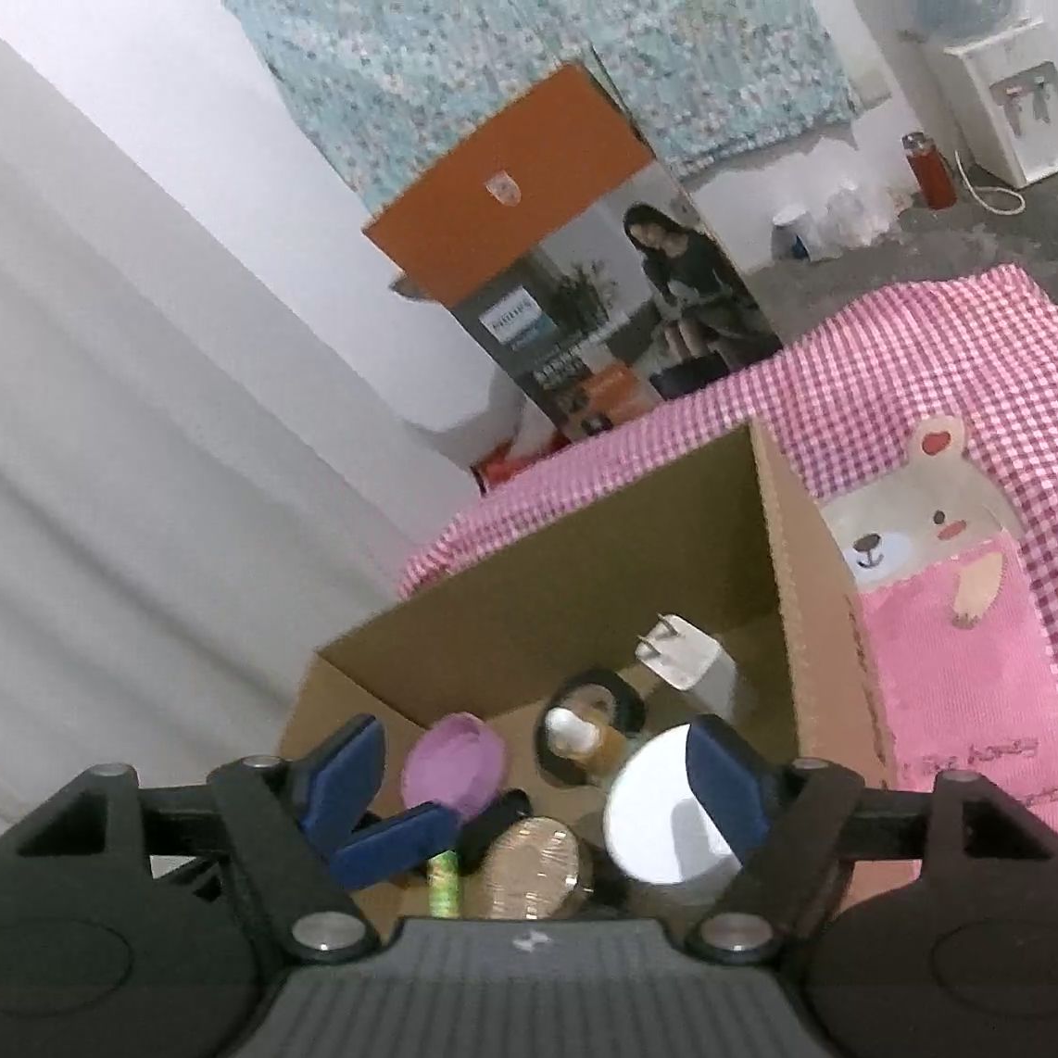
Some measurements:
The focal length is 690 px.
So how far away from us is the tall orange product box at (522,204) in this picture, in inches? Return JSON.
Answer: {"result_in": 38.8}
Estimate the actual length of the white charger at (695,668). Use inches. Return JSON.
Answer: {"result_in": 2.4}
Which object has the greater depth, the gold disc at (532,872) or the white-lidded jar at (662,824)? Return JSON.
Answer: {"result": "gold disc"}
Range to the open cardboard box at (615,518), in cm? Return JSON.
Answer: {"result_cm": 32.4}
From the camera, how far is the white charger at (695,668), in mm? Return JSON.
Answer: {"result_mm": 302}
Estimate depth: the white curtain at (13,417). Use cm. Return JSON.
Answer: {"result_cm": 104.1}
